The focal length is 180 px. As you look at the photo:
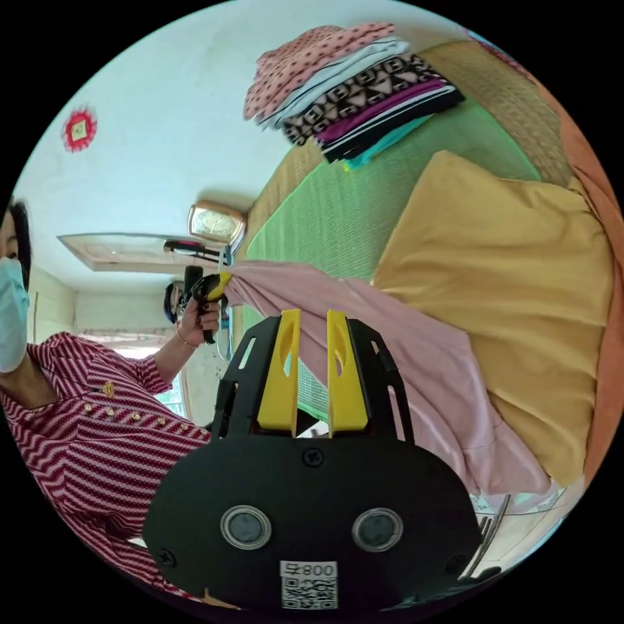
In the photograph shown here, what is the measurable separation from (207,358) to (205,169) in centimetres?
283.0

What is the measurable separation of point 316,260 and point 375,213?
0.645ft

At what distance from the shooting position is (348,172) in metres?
0.36

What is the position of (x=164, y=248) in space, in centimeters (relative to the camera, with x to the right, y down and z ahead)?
(-116.2, -53.3, 107.8)

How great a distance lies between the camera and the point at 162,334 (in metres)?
2.21

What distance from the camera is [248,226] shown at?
3.060ft

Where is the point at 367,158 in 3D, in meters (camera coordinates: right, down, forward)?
(0.119, -0.355, 0.306)

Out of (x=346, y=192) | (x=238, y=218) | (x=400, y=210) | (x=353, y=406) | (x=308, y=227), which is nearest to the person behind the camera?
(x=353, y=406)

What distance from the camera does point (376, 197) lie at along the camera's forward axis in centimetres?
31.4

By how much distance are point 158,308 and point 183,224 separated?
2.05 metres

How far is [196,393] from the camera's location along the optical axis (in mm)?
2571

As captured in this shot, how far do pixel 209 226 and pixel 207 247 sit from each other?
12.64 inches

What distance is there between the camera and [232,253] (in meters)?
1.16

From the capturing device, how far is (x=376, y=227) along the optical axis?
319mm

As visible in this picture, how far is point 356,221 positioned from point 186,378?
3313 mm

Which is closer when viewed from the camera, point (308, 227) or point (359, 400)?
point (359, 400)

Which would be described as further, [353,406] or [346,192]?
[346,192]

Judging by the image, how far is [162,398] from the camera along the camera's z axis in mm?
2300

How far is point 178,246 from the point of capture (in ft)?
3.67

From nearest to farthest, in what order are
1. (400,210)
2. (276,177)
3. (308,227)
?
(400,210) < (308,227) < (276,177)

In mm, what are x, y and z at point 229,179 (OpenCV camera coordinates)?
(-418, -679, 695)

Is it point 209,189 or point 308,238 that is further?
point 209,189

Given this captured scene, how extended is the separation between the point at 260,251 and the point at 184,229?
779 mm
